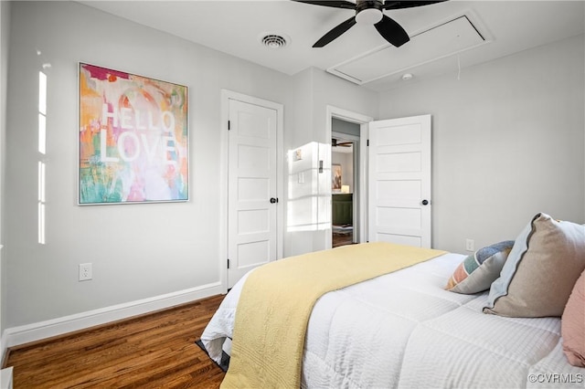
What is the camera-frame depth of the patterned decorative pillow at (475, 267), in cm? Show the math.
Edges: (506, 240), (463, 294)
Physical size parallel to the image plane ~ 29.1 cm
Size in the image = sqrt((506 - 463)**2 + (294 - 240)**2) = 69 px
Focal length ~ 310 px
Distance = focal length * physical size / size in the image = 310 * 29.1 / 69 = 130.7 cm
